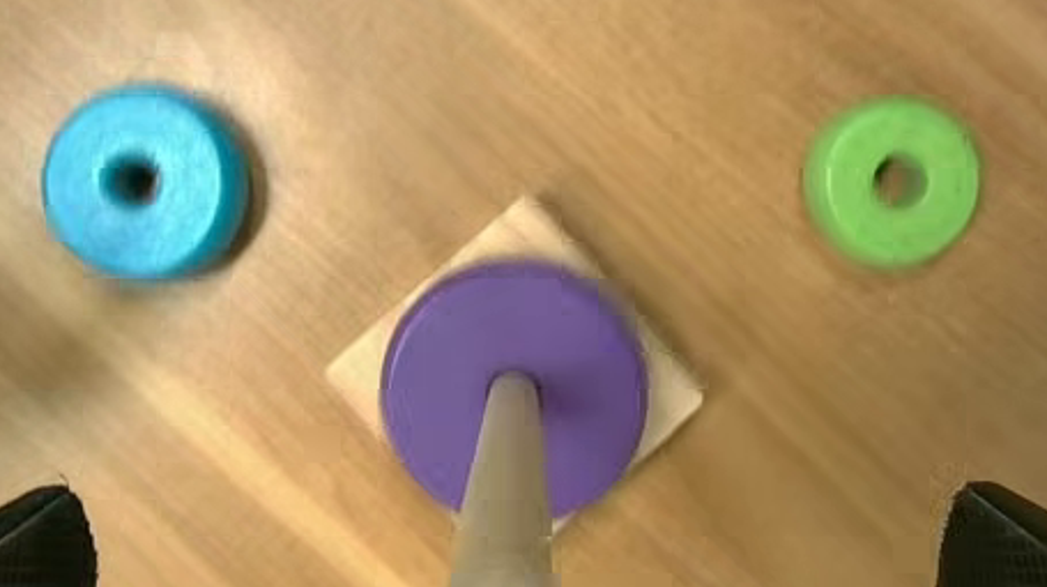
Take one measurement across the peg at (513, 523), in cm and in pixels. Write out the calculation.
Real size ≈ 1.5 cm
Edges: (456, 523), (551, 523)
Size in the image = 551 - 456 = 95 px
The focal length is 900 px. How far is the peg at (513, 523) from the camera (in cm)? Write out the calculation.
Distance = focal length × real size / size in the image = 900 × 1.5 / 95 = 14.2 cm
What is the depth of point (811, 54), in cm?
29.2
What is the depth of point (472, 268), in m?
0.262
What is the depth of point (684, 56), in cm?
29.2
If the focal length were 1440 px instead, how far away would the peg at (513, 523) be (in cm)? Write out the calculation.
Distance = focal length × real size / size in the image = 1440 × 1.5 / 95 = 22.7 cm
